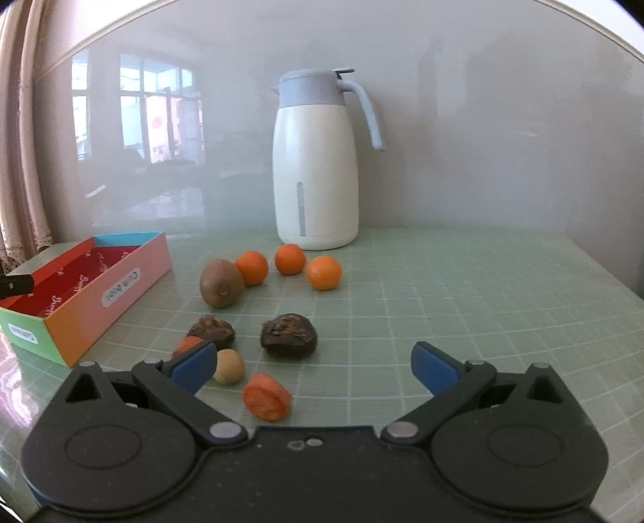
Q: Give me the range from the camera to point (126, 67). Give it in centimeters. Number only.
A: 45.6
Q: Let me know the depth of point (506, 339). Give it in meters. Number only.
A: 0.233
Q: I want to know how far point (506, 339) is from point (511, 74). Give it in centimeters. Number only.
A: 50.3
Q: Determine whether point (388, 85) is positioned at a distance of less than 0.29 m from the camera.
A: No.
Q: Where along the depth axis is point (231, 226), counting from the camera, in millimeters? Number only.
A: 589
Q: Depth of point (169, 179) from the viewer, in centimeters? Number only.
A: 56.2
